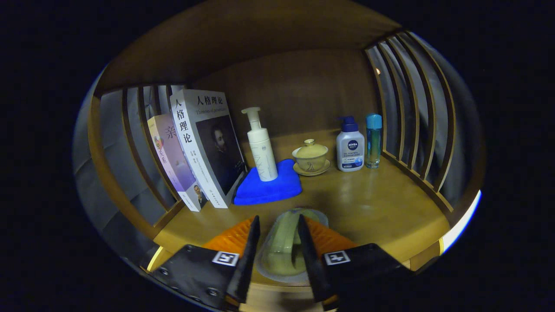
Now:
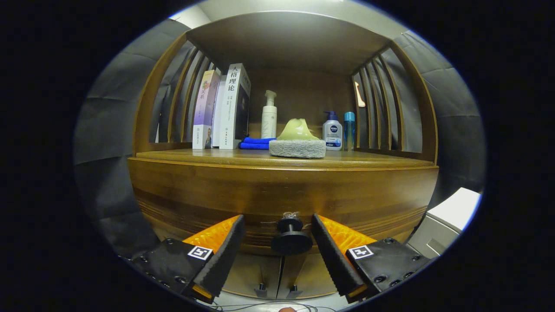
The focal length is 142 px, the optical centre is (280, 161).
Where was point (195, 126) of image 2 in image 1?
[179, 193]
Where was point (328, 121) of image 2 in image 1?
[344, 135]
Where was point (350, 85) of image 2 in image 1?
[367, 62]
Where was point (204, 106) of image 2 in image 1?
[173, 171]
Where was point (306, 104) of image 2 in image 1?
[309, 103]
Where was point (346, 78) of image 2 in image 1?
[358, 52]
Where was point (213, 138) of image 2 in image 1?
[204, 195]
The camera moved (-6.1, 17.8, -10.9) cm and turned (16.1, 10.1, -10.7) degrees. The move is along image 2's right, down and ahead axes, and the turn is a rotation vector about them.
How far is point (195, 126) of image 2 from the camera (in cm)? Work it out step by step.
Same point in image 1: (179, 193)
Lens distortion: too large to triangulate
Estimated depth: about 27.4 cm
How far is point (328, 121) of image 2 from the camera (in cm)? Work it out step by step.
Same point in image 1: (344, 135)
Lens distortion: too large to triangulate
Estimated depth: about 39.8 cm
